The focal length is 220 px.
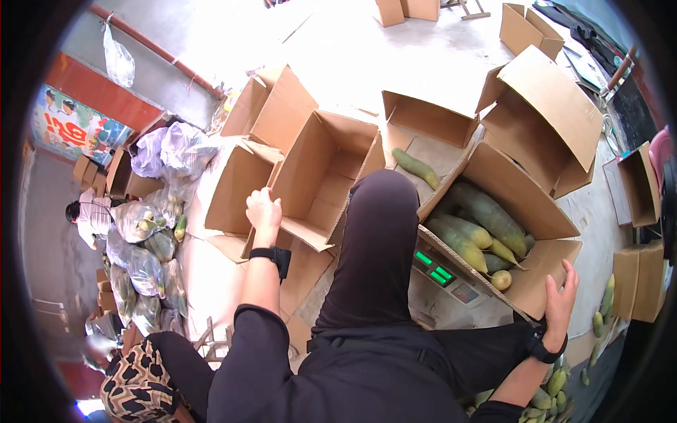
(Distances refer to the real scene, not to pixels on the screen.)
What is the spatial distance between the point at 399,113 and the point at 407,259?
0.678 m

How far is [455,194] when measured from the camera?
51.3cm

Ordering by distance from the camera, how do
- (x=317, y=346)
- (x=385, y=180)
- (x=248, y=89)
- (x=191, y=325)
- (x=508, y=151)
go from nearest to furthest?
(x=385, y=180) < (x=317, y=346) < (x=508, y=151) < (x=248, y=89) < (x=191, y=325)

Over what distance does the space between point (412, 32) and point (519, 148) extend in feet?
3.203

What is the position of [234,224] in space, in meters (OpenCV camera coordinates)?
(-0.445, 0.051, 0.765)

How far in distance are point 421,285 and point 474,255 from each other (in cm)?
32.1

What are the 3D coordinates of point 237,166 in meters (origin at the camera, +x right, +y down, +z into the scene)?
(-0.399, -0.160, 0.693)

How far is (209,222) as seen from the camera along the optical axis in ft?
2.137

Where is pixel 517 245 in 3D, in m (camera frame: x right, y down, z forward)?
(0.414, 0.083, 0.414)

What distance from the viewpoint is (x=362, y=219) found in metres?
0.345

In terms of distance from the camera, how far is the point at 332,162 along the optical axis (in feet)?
2.727

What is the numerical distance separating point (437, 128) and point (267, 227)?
76.8 cm

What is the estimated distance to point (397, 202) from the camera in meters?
0.335

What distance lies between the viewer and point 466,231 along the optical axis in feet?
1.521

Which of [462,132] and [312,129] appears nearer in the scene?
[312,129]

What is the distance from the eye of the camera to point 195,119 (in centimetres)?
109.8

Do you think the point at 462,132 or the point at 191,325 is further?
the point at 191,325

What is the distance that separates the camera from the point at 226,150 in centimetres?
110.4

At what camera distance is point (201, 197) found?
109.4 cm

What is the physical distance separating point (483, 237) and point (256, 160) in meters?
0.781

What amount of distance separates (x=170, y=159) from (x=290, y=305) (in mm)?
1116

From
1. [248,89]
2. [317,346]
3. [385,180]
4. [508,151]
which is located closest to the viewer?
[385,180]

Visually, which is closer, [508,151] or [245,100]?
[508,151]
